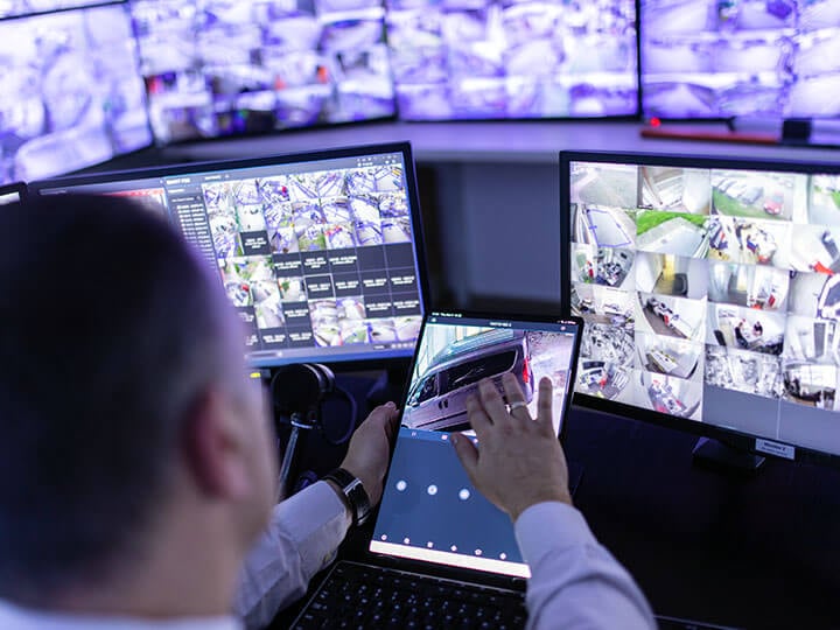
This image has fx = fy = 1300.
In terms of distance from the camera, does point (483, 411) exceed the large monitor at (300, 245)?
no
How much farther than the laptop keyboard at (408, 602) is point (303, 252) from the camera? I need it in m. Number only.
0.33
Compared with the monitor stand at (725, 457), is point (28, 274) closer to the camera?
yes
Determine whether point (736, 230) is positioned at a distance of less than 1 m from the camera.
no
